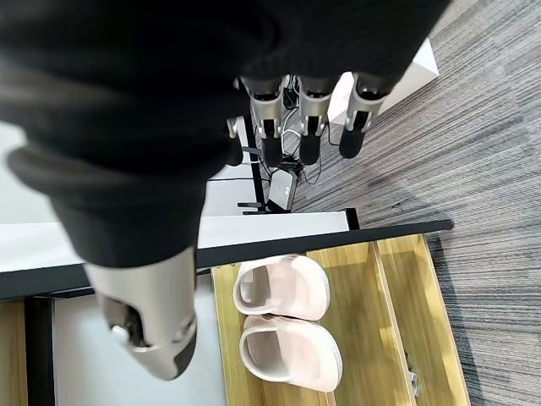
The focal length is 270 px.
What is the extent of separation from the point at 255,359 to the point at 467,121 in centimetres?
66.4

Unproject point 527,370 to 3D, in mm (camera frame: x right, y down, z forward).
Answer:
(534, 306, 508)

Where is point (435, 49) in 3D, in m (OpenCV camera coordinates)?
(0.430, -0.404, 0.637)

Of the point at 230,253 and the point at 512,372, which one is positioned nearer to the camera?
the point at 230,253

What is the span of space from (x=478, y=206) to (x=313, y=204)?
518 mm

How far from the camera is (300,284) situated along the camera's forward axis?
0.373 meters

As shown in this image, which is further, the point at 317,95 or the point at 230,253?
the point at 230,253

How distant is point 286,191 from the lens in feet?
3.635

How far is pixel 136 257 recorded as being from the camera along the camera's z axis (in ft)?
0.179

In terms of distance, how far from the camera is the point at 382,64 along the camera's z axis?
0.071m

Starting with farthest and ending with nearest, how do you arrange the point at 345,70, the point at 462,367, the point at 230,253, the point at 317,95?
1. the point at 462,367
2. the point at 230,253
3. the point at 317,95
4. the point at 345,70

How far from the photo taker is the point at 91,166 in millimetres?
44

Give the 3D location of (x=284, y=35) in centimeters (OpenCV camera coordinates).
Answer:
(0.6, -3.8, 5.6)

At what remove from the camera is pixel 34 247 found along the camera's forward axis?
453 millimetres

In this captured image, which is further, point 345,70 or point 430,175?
point 430,175

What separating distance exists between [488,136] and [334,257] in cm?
41.8

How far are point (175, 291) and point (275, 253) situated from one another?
30.2 centimetres

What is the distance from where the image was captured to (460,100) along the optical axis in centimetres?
59.9

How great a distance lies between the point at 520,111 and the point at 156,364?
740 mm

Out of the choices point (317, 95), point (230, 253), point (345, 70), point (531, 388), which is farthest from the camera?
point (531, 388)

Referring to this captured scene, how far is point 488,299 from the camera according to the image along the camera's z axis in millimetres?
568

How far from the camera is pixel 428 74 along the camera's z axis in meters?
0.623

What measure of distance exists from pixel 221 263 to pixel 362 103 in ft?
0.793
